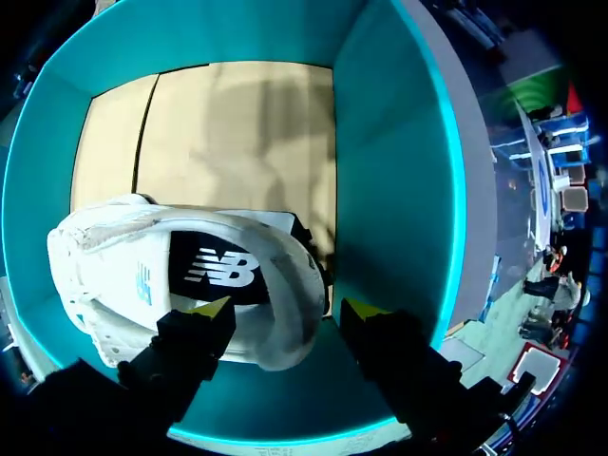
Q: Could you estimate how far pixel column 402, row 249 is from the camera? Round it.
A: ~4 inches
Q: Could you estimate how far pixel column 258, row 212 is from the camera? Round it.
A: ~7 inches
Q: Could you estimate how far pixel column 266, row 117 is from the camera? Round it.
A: ~7 inches
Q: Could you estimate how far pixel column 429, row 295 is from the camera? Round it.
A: ~3 inches
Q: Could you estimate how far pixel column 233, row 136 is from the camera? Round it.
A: ~7 inches
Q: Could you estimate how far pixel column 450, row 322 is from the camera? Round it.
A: ~9 inches
